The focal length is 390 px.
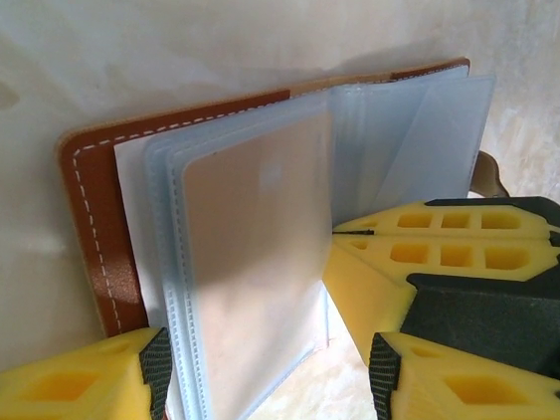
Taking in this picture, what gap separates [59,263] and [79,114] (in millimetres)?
31

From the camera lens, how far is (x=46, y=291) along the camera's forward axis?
0.264 ft

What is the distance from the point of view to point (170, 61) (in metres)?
0.082

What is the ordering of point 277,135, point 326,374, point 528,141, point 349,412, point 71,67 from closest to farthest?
point 71,67
point 277,135
point 326,374
point 349,412
point 528,141

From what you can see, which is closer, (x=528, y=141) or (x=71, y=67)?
(x=71, y=67)

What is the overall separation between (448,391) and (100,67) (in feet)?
0.279

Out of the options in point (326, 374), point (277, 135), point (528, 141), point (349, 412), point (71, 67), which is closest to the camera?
point (71, 67)

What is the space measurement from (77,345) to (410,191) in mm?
121

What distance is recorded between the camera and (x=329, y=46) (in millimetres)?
113

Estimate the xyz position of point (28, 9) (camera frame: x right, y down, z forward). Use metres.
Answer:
(-0.042, -0.034, 0.063)

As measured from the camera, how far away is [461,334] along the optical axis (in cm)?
9.8

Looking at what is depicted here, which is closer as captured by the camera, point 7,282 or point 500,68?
point 7,282

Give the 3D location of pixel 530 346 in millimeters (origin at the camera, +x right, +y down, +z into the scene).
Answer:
(58, 32, 92)

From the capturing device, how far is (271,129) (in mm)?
93

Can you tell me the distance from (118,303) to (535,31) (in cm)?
24.5

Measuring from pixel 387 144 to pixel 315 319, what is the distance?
0.214ft

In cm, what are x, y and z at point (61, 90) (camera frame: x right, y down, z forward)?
(-4.0, -2.2, 7.0)

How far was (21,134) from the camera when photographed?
0.068 metres

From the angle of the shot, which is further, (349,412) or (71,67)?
(349,412)

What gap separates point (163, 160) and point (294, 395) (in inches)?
5.09

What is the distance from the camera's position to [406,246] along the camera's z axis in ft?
0.379

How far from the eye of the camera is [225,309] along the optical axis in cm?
9.9

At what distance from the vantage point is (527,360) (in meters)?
0.093
